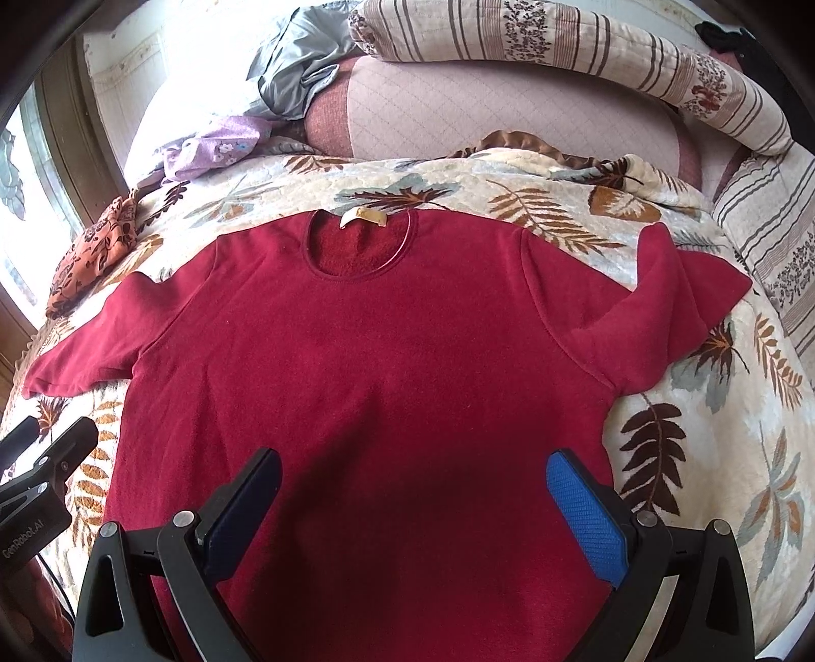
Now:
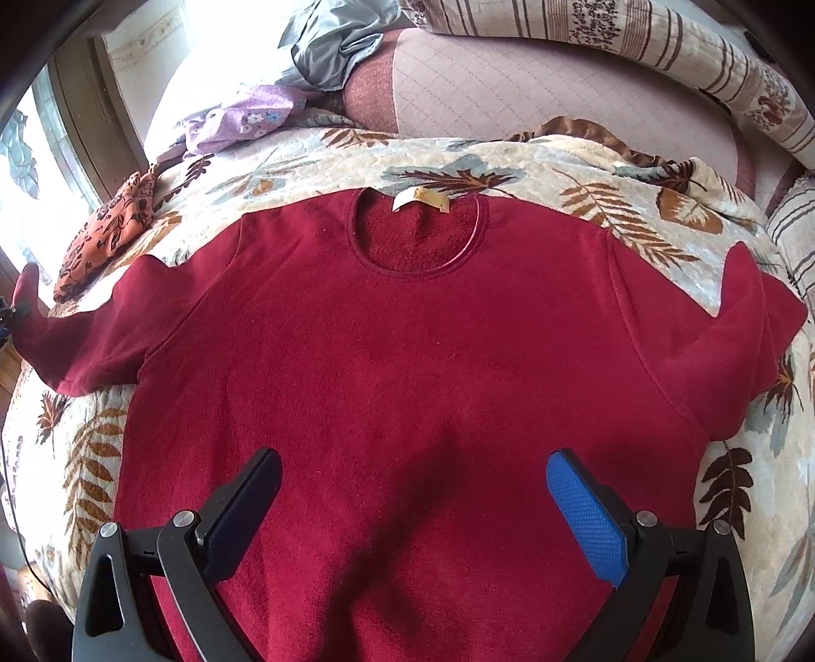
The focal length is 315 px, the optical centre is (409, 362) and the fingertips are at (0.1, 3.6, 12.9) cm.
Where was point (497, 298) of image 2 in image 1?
[419, 291]
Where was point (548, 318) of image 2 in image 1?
[462, 303]
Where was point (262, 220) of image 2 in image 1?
[233, 241]
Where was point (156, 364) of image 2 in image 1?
[149, 358]
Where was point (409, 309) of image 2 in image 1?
[348, 305]
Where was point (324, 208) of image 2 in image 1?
[284, 228]
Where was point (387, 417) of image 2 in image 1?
[328, 386]
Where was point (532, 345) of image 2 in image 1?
[446, 325]
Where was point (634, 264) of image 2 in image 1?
[548, 254]
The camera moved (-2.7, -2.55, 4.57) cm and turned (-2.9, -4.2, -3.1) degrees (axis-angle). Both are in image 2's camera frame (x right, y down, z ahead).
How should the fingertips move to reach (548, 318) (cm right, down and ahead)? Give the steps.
Same point in image 1: (462, 303)
Lens distortion: too large to triangulate
Depth by eye: about 18.0 cm
Right of the camera: about 8.6 cm
Down from the camera: about -2.7 cm
Offset = (right, down, depth) - fingertips = (8.6, -2.7, 18.0) - (0.1, 3.6, 12.9) = (8.5, -6.3, 5.1) cm
Would closing now pinch that exact spot? no
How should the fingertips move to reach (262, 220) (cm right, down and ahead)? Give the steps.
Same point in image 1: (233, 241)
Lens distortion: too large to triangulate
Depth by eye: about 24.5 cm
Right of the camera: about -13.6 cm
Down from the camera: about -13.0 cm
Offset = (right, down, depth) - fingertips = (-13.6, -13.0, 24.5) - (0.1, 3.6, 12.9) = (-13.7, -16.6, 11.6) cm
Would closing now pinch that exact spot? no
